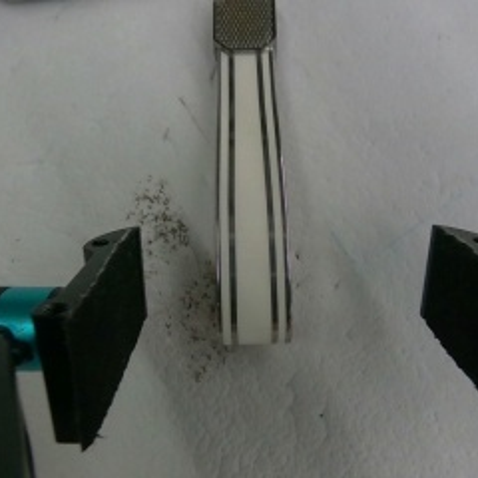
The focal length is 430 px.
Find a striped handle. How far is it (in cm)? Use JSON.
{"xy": [251, 204], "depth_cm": 10.1}
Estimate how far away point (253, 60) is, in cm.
10.8
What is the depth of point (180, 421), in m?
0.113
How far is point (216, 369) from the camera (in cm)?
11.3
